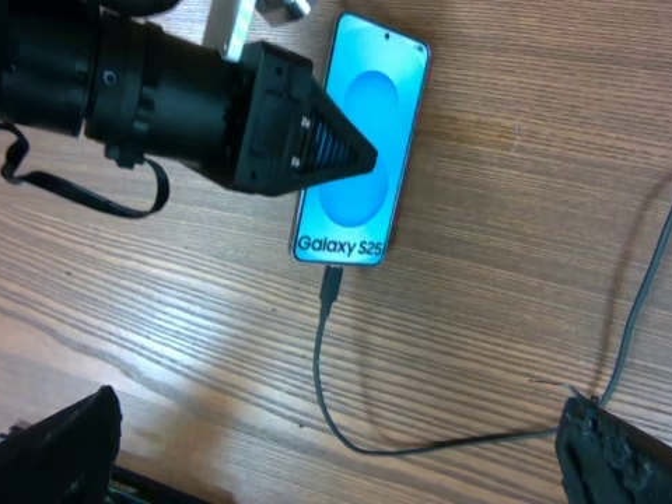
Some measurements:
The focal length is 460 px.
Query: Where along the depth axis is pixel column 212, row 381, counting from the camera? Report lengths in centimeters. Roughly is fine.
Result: 39
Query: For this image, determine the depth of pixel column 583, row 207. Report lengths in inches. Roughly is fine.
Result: 11
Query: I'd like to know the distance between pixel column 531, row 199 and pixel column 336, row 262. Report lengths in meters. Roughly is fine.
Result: 0.13
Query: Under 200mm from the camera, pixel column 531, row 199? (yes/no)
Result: no
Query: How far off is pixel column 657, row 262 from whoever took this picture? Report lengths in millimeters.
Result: 273
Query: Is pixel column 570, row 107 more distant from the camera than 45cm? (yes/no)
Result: no
